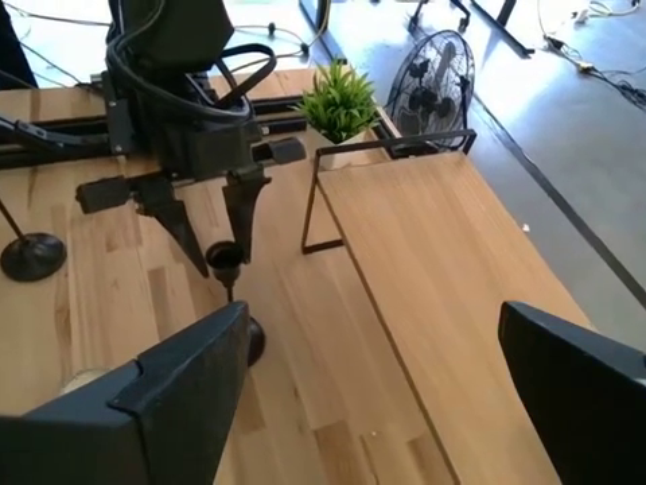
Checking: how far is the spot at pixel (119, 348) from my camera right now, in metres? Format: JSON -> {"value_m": 0.491}
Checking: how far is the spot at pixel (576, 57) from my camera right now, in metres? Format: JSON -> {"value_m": 2.959}
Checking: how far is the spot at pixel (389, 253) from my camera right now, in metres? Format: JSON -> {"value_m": 0.431}
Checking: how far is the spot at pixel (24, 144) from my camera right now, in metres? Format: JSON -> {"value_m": 0.607}
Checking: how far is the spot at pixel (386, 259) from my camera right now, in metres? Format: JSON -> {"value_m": 0.427}
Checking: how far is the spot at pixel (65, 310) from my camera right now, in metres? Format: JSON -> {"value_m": 0.510}
